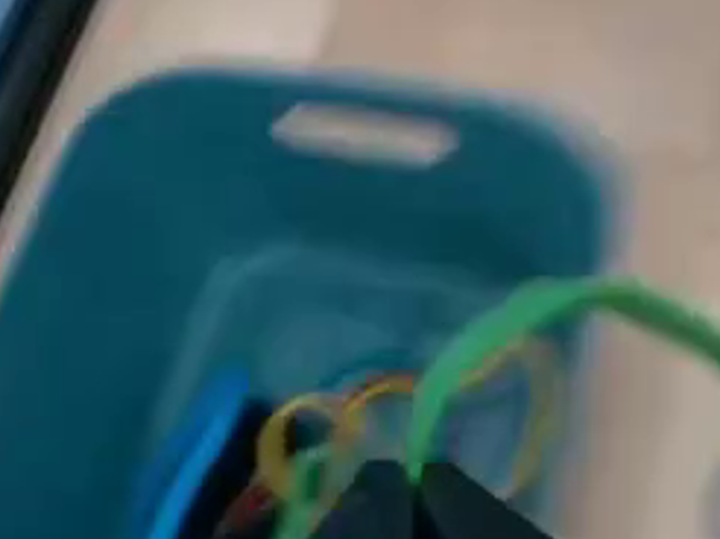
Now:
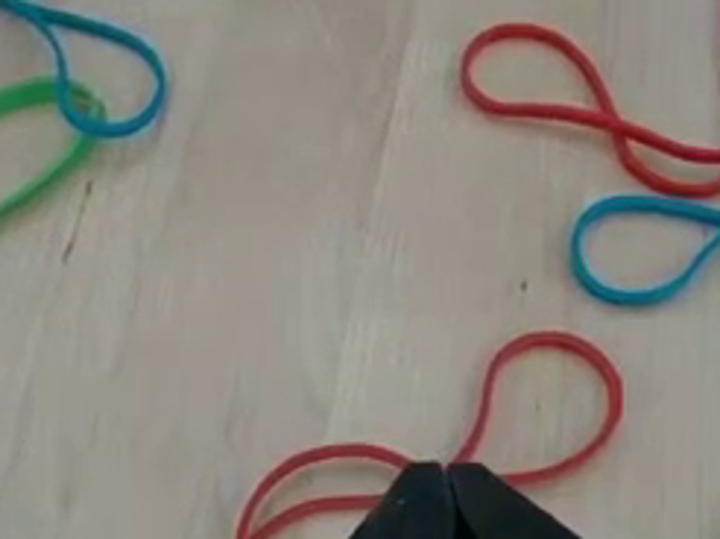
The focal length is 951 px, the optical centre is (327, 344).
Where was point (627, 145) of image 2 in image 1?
out of view
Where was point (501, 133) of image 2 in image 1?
out of view
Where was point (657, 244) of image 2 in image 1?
out of view
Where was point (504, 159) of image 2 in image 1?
out of view
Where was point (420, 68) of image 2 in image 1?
out of view
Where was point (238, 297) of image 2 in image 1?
out of view
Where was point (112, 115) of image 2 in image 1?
out of view
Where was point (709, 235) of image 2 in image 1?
out of view
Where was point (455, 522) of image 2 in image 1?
on the gripper
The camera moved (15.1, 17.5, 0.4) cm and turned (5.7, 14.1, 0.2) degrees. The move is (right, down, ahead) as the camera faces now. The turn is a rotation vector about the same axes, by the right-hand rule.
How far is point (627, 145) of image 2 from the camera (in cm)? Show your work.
In image 1: out of view, so can't triangulate
Depth ≈ 22.3 cm
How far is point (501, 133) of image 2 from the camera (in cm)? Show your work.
In image 1: out of view, so can't triangulate
Depth ≈ 22.9 cm
